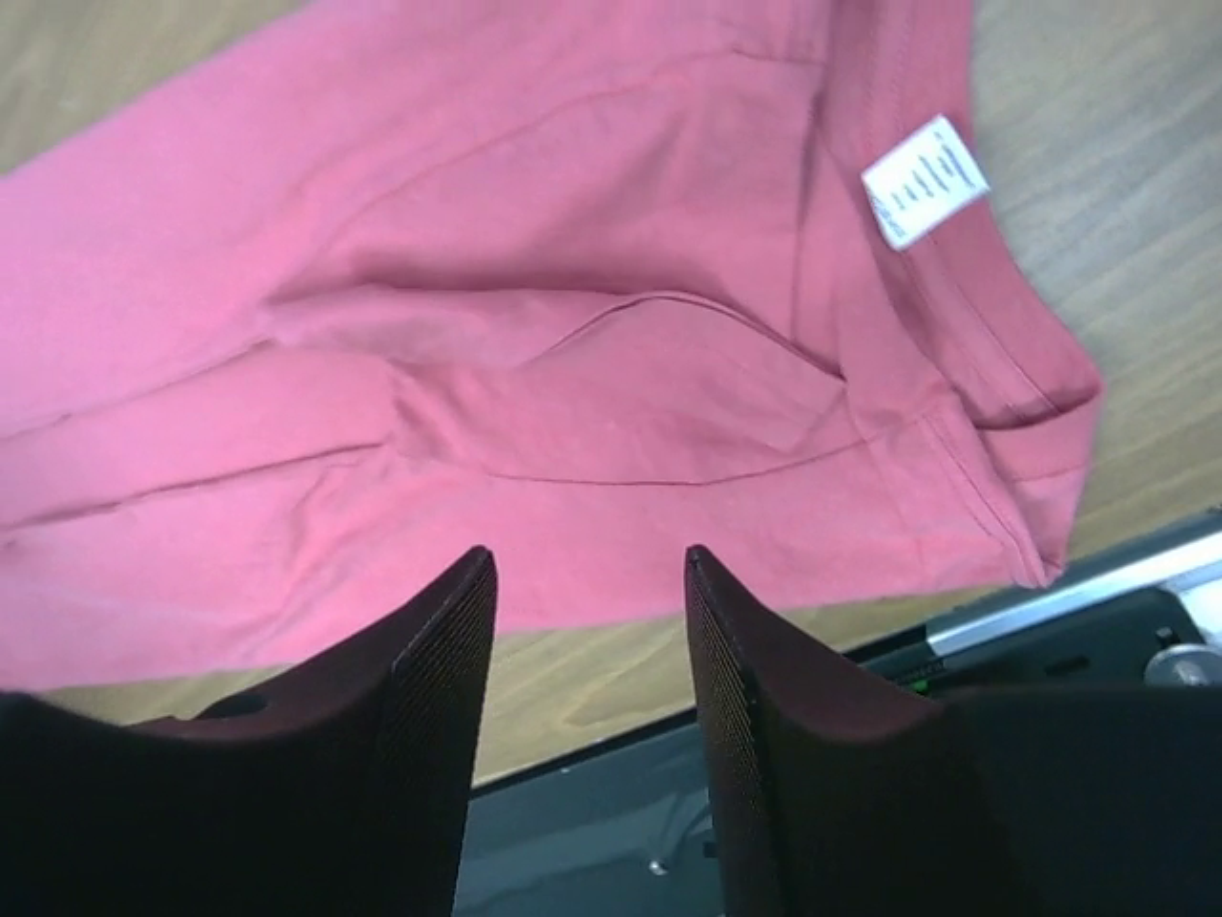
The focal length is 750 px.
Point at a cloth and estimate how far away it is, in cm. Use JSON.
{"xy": [478, 249], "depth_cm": 28.7}
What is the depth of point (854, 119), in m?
0.23
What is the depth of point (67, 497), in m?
0.42
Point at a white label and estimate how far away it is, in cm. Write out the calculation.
Position in the image: (925, 184)
Endpoints: (894, 147), (944, 219)
Apparent size = √((944 - 894)² + (219 - 147)²) = 88 px
True size ≈ 2.7 cm
Distance from the camera = focal length × true size / apparent size = 750 × 2.7 / 88 = 23.0 cm
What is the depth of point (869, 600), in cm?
30.6
